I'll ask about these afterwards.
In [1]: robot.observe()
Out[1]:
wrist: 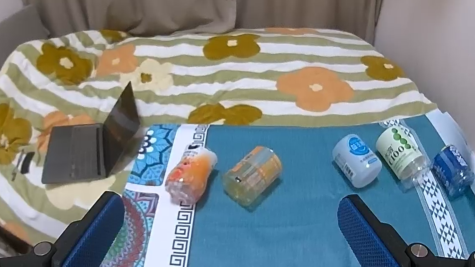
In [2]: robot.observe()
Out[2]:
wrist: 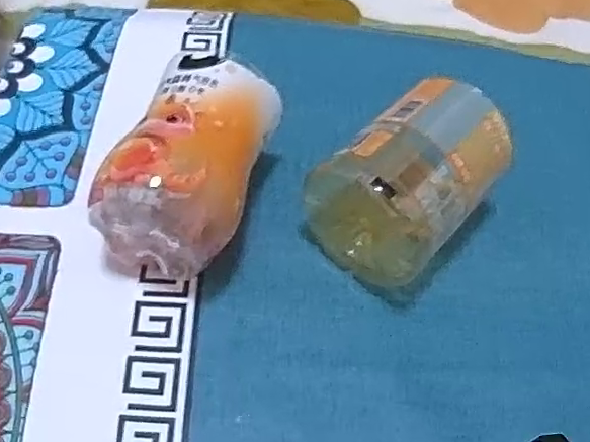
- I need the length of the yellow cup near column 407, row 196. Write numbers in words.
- ten centimetres
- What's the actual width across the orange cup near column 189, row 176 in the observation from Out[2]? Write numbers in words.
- five centimetres
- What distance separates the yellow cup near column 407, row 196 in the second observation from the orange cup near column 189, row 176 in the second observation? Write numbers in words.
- eight centimetres
